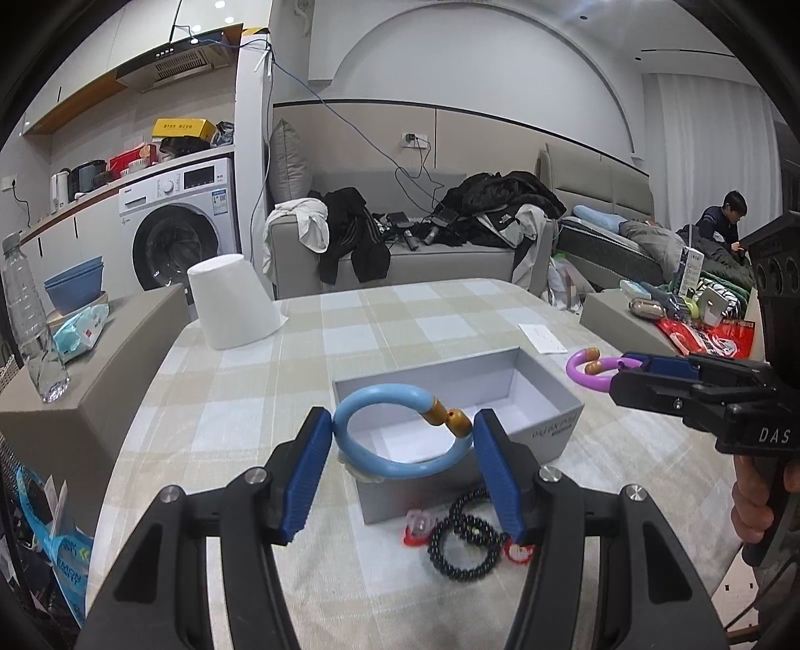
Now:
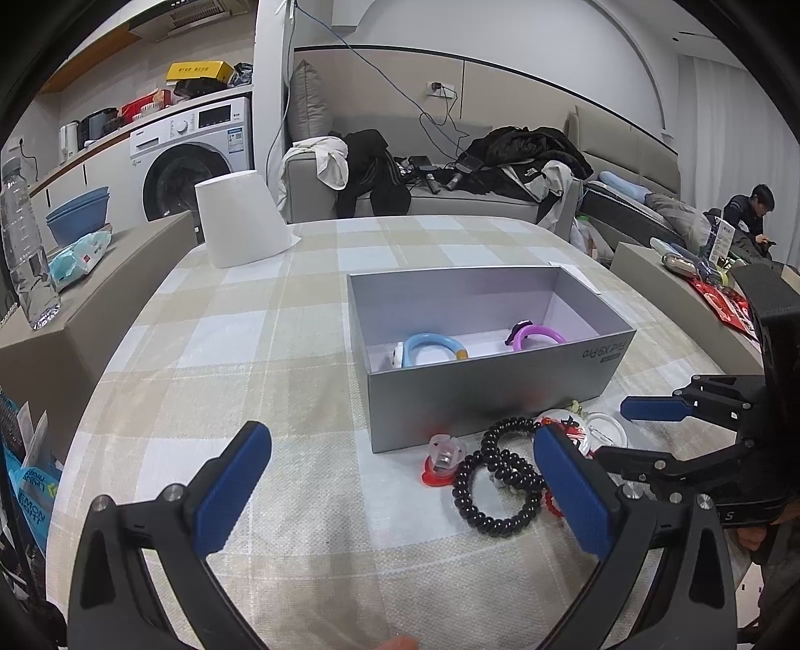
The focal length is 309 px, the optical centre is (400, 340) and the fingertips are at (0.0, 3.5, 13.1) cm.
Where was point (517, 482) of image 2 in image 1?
[480, 540]
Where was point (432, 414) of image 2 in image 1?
[409, 491]
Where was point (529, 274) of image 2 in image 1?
[493, 358]
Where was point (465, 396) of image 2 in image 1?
[433, 479]
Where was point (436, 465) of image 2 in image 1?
[413, 531]
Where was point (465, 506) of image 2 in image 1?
[438, 561]
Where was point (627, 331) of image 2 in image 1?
[576, 406]
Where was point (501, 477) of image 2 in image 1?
[466, 538]
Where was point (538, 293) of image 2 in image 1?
[502, 372]
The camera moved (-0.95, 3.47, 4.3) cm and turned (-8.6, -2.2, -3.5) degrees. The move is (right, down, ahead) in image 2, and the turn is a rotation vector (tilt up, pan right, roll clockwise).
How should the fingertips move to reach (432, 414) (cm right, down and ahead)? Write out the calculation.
Match in image 1: (409, 491)
Lens distortion: too large to triangulate
Estimated depth ≈ 15.5 cm
Right of the camera = (x - centre x) × depth / focal length = (432 - 400) × 15.5 / 309 = 1.6 cm
Down from the camera = (y - centre y) × depth / focal length = (414 - 340) × 15.5 / 309 = 3.7 cm
Offset = (right, down, depth) - fingertips = (1.6, 3.7, 15.5) - (0.0, 3.5, 13.1) = (1.6, 0.2, 2.4) cm
Between the fingers? no
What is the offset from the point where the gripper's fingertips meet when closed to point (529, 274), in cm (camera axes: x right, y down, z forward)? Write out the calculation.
Match in image 1: (493, 358)
Lens distortion: too large to triangulate
Estimated depth ≈ 23.4 cm
Right of the camera ≈ 10.6 cm
Down from the camera ≈ -5.4 cm
Offset = (right, down, depth) - fingertips = (10.6, -5.4, 23.4) - (0.0, 3.5, 13.1) = (10.6, -8.9, 10.3) cm
Between the fingers? no
